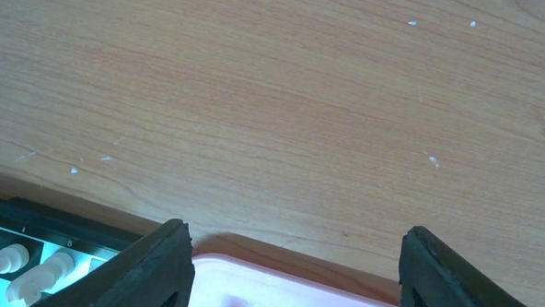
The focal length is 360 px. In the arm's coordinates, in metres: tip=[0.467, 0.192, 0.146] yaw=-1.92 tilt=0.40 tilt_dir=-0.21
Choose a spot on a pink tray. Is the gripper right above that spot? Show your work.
Pink tray: at (272, 302)
Spot straight below the gripper: (313, 158)
Gap right in the picture ~ -0.025 m
Gap up in the picture ~ -0.095 m
Picture right, in the arm's axes = (cos(yaw), sin(yaw)) = (cos(-1.92), sin(-1.92)) = (-0.342, -0.940)
Picture up, in the arm's axes = (-sin(yaw), cos(yaw)) = (0.940, -0.342)
Move = gap right * picture right + gap up * picture up = -0.025 * (-0.342, -0.940) + (-0.095) * (0.940, -0.342) = (-0.081, 0.056) m
Target = tip + move = (0.467, 0.192) + (-0.081, 0.056) = (0.386, 0.248) m
Length of the move = sqrt((-0.081)**2 + 0.056**2) = 0.098 m
Lined up (within 0.02 m)? 0.098 >= 0.02, so no
